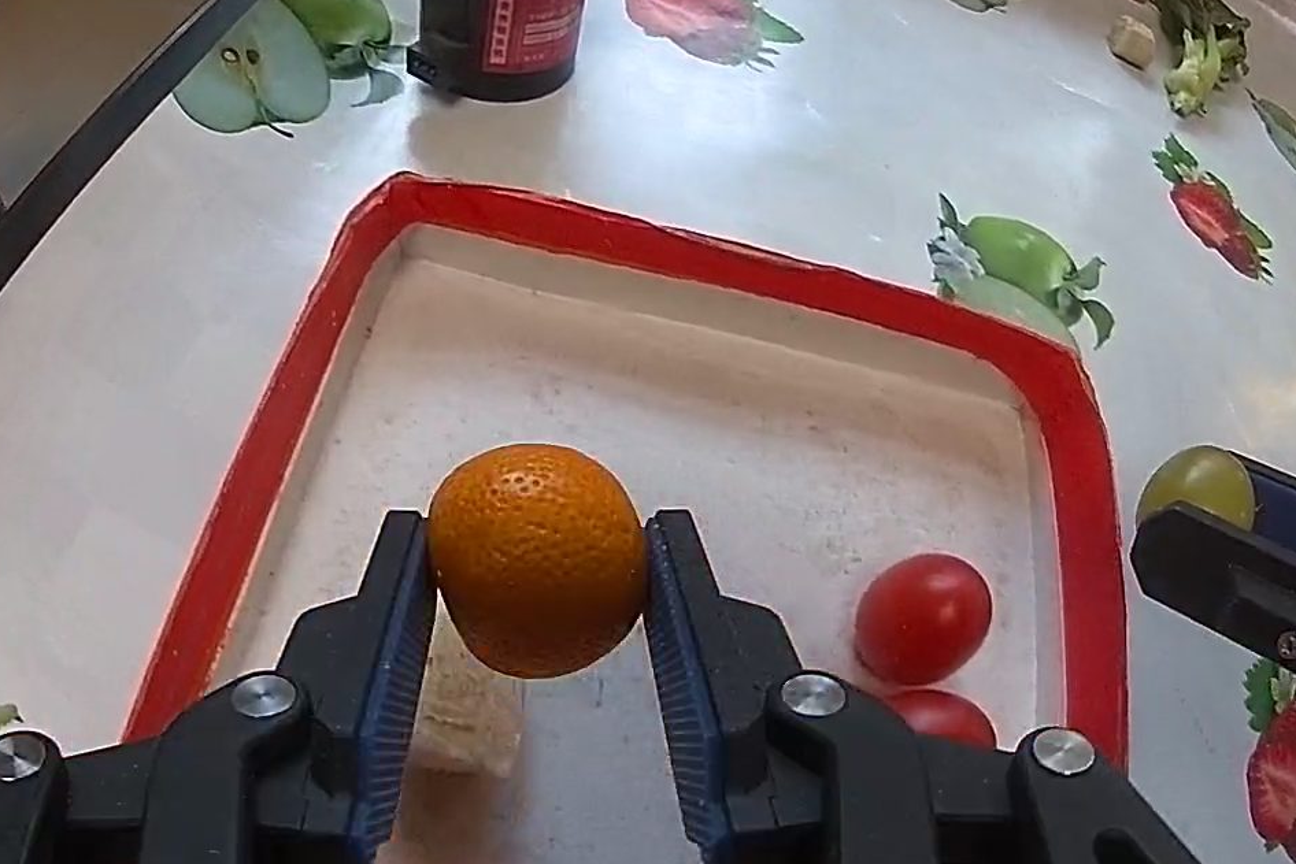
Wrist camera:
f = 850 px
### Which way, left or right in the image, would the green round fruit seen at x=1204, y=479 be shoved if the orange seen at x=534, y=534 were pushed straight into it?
right

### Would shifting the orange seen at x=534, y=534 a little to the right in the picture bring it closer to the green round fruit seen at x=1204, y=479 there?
yes

